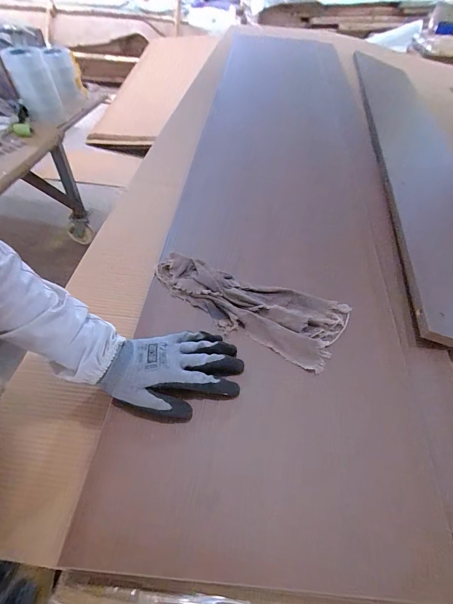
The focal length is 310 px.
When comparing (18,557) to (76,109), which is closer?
(18,557)

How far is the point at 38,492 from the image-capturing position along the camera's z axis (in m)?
0.352

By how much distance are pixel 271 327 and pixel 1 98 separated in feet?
5.215

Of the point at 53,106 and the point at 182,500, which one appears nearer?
the point at 182,500

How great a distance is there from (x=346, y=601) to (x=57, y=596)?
283 millimetres

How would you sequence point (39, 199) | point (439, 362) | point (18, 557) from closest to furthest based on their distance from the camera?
point (18, 557)
point (439, 362)
point (39, 199)

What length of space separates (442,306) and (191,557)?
3.167 feet

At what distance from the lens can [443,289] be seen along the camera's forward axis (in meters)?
0.909

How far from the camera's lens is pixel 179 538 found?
0.297m

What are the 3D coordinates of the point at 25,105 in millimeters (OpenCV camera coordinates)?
(-819, -791, 1403)

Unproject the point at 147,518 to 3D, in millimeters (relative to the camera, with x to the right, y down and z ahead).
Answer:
(-84, 229, 313)

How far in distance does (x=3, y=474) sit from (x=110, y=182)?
7.507ft

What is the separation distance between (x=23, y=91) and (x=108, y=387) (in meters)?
1.533

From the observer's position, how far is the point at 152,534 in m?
0.302

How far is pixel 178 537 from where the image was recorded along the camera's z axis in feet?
0.978

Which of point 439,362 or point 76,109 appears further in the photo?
point 76,109

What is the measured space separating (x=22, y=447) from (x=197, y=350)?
0.817ft

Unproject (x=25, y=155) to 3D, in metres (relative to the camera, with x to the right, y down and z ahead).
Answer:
(-0.734, -0.528, 1.237)

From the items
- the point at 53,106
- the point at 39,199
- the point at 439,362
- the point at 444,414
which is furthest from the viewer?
the point at 39,199

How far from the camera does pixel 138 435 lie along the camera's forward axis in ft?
1.186

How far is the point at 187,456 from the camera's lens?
34.8 cm

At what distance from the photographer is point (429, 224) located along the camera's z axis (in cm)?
84.6

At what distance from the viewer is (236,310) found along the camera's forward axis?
458 mm
